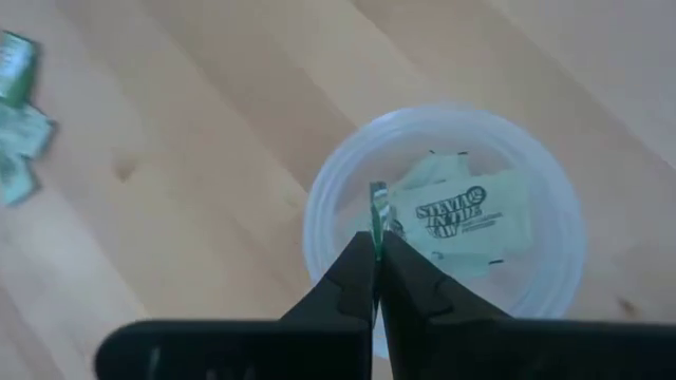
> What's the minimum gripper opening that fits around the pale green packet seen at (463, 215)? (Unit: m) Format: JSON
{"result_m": 0.031}
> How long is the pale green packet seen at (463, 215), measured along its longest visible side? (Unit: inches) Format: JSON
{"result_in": 2.0}
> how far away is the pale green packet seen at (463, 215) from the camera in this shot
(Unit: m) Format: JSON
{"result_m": 0.146}
